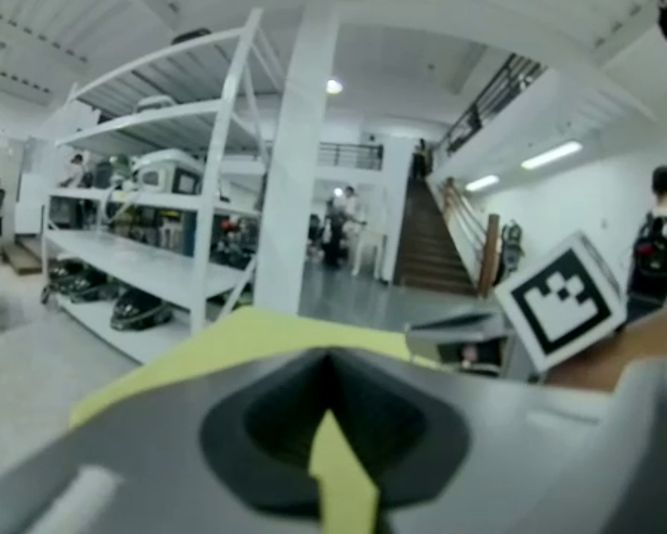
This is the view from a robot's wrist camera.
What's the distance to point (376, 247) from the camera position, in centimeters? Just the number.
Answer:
363.7
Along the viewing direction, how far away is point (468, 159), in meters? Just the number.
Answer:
3.697
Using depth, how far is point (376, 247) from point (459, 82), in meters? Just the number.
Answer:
5.679
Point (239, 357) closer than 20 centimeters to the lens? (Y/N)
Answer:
N
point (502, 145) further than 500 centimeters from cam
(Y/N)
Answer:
N
